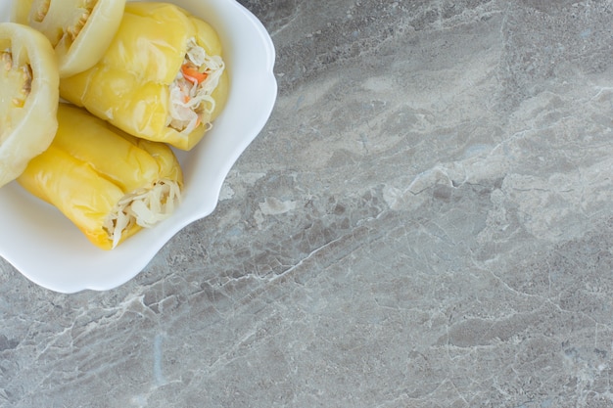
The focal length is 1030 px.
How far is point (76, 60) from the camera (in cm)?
50.6
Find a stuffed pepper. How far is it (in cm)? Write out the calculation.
Pixel: (104, 178)
Endpoints: (39, 155), (176, 204)
Span in the image = sqrt((176 - 39)^2 + (204 - 155)^2) = 145 px
True span ≈ 7.5 cm
Depth = focal length * true span / span in the image = 1030 * 7.5 / 145 = 53.3 cm
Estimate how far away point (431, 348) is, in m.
0.634
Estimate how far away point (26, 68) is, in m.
0.499
